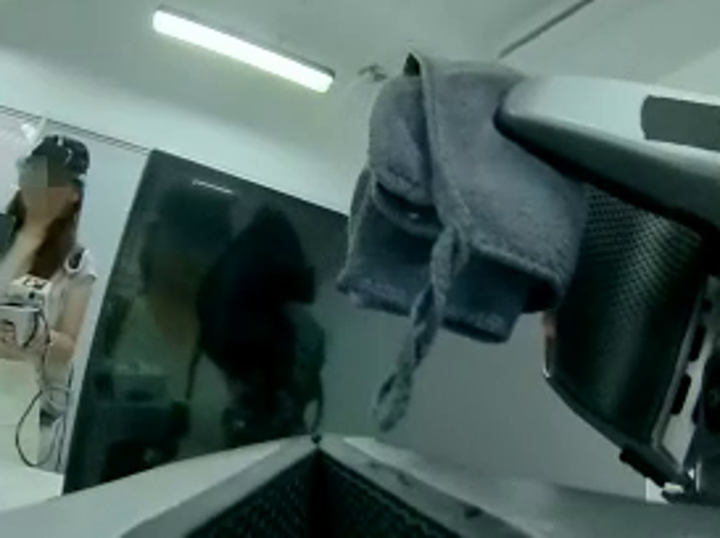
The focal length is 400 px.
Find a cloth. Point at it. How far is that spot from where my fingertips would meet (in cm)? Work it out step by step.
Where the fingertips would meet: at (336, 425), depth ≈ 11.0 cm
Cloth: at (473, 199), depth ≈ 11.5 cm
Ahead = object depth − fingertip depth = 11.5 − 11.0 = 0.5 cm
Right of the fingertips ≈ 4.2 cm
Down from the fingertips ≈ -6.7 cm
Total distance = √(ahead² + right² + down²) = √(0.5² + 4.2² + (-6.7)²) = 7.9 cm
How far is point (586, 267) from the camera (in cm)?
12.7
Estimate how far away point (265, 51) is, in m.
2.292
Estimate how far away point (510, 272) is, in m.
0.113
